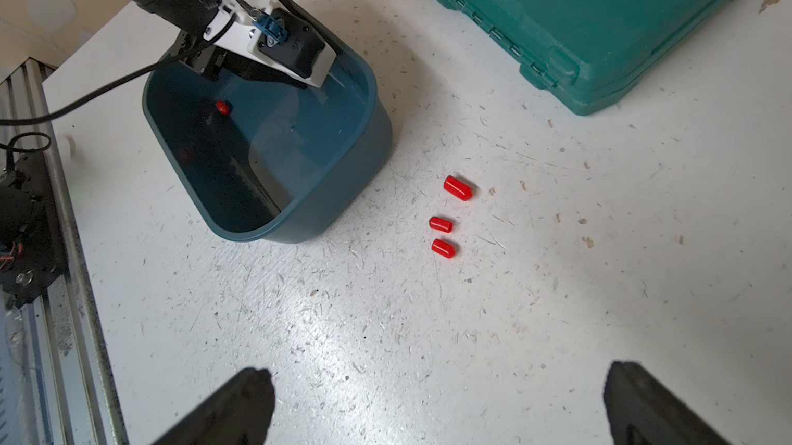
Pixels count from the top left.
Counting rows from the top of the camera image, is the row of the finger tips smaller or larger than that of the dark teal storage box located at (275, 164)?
larger
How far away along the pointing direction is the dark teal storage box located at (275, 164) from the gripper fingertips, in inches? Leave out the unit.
10.0
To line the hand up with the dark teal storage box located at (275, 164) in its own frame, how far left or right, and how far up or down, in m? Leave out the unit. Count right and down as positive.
(-0.155, 0.044)
